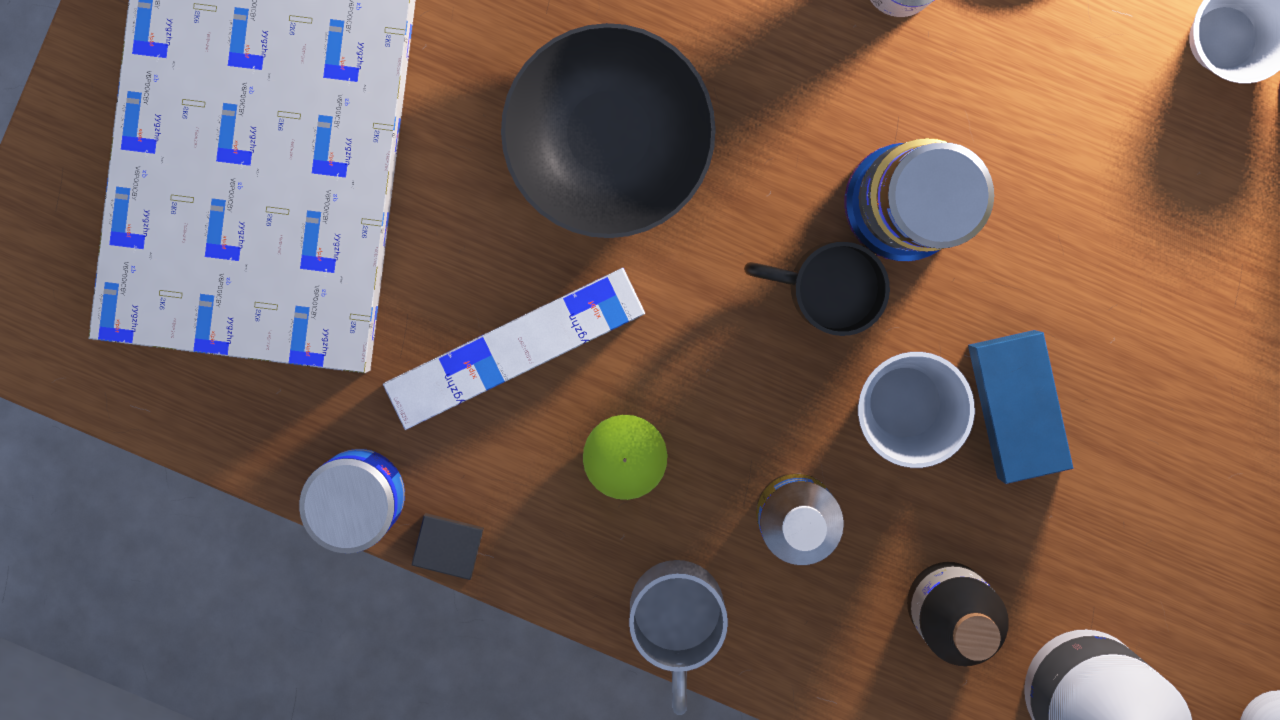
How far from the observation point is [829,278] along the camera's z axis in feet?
8.603

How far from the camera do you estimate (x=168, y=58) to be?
8.418ft

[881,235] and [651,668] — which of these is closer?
[881,235]

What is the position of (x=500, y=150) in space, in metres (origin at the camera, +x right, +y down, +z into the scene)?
(-0.101, -0.152, 2.623)

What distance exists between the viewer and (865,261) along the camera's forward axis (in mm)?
2622

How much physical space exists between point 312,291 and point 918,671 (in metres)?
0.520

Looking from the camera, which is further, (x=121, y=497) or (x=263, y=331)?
(x=121, y=497)

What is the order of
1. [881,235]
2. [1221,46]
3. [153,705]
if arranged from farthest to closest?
[153,705] → [1221,46] → [881,235]

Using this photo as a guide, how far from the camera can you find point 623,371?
103.49 inches

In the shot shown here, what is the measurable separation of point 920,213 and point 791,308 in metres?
0.388

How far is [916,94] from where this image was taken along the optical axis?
262.2cm

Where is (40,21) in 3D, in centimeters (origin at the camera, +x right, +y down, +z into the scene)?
(-59.0, -33.3, 355.5)

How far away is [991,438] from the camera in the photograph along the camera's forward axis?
260.4 cm

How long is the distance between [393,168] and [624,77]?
180mm

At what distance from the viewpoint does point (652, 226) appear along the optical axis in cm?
257.0

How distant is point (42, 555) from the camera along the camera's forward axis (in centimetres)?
357.3

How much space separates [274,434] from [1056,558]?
22.71 inches
